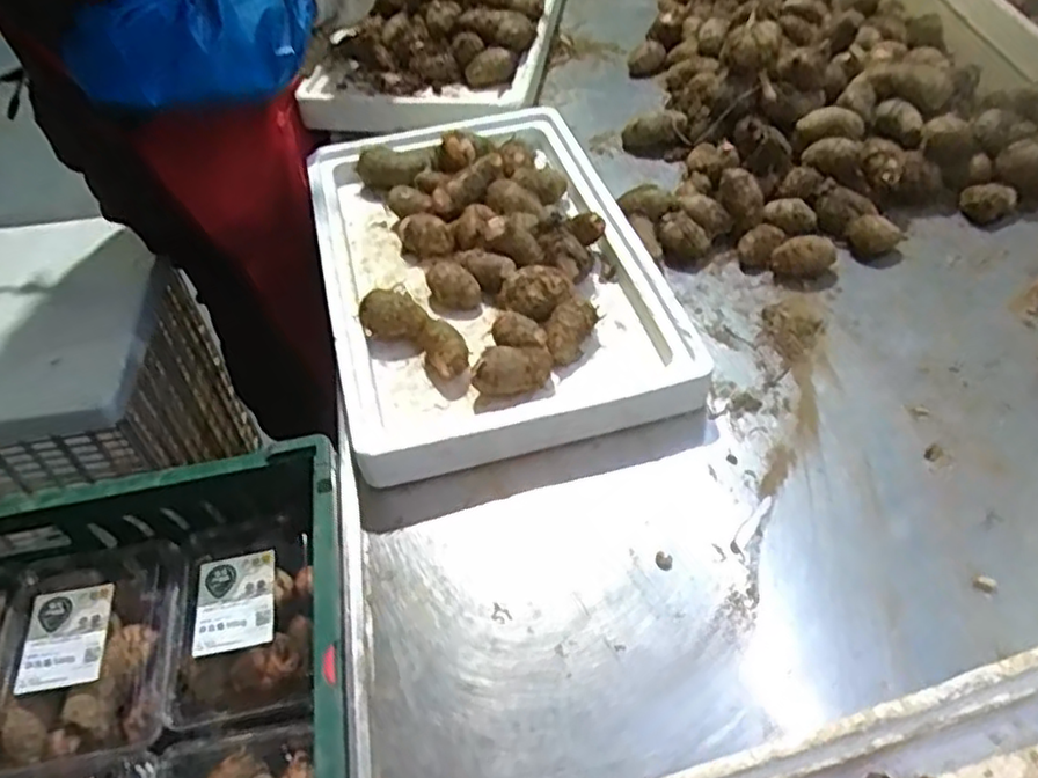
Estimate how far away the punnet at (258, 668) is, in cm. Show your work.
Endpoints: (237, 522), (237, 727)
Real size ≈ 16.2 cm
Size in pixels = 727 - 522 = 205 px
Focal length ≈ 780 px
Distance from the camera = focal length · real size / size in pixels = 780 · 16.2 / 205 = 61.6 cm
